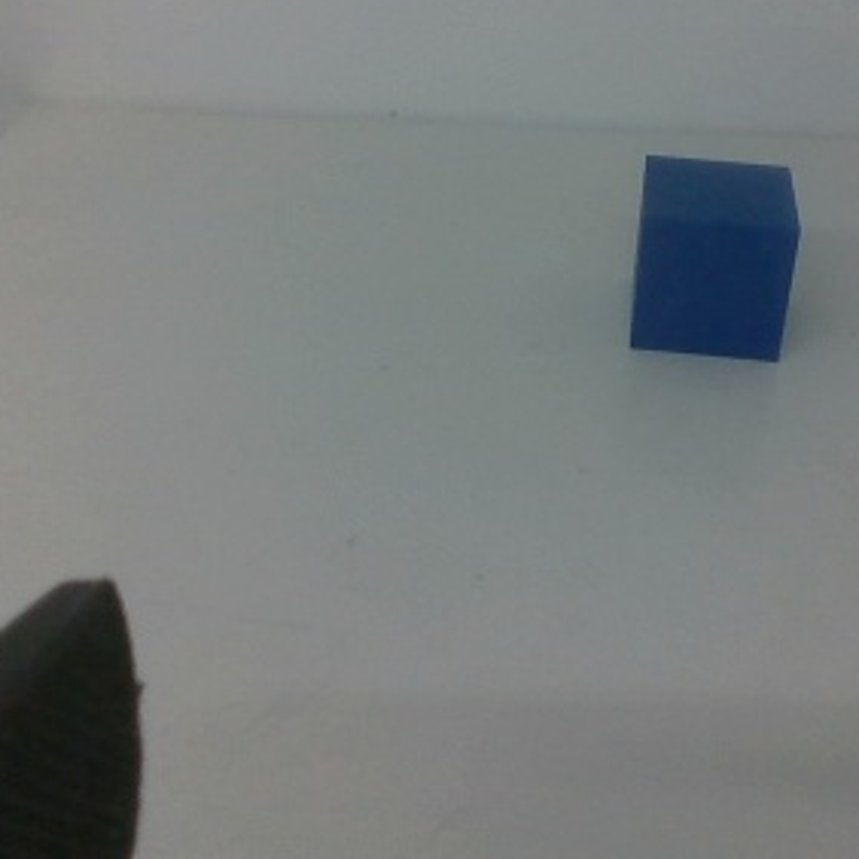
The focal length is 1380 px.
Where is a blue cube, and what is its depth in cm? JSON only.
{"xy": [720, 208], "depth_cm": 44.8}
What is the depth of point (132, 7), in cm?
61.8
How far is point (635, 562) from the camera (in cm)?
37.9
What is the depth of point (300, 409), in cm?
43.7
